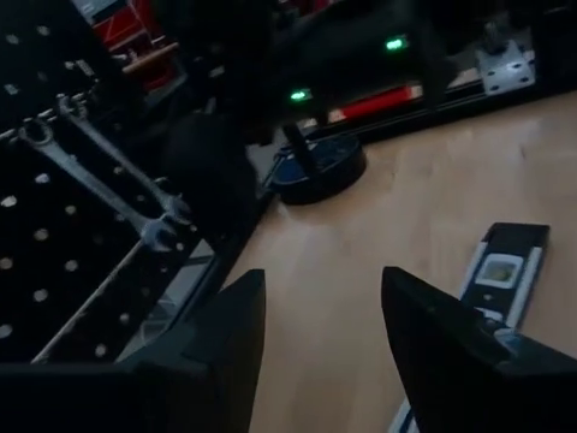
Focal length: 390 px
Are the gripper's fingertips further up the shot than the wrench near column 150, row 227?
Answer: No.
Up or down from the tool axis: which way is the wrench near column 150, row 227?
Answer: The gripper should go down.
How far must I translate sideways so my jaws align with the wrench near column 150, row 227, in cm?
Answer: 14.7 centimeters left, approximately.
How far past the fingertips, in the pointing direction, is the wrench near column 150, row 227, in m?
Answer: About 0.248 meters along the axis.
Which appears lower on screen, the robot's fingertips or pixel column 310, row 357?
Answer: Pixel column 310, row 357 is lower in the image.
